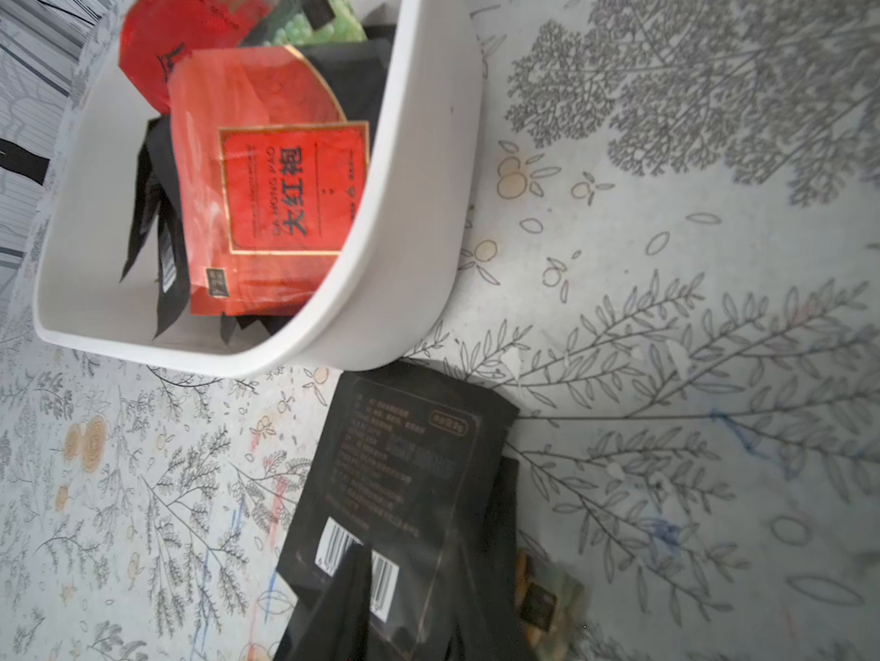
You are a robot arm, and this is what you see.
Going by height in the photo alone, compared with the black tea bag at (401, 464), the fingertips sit lower.
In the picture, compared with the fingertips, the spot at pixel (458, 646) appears lower.
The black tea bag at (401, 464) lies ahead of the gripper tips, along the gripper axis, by 3.7 cm.
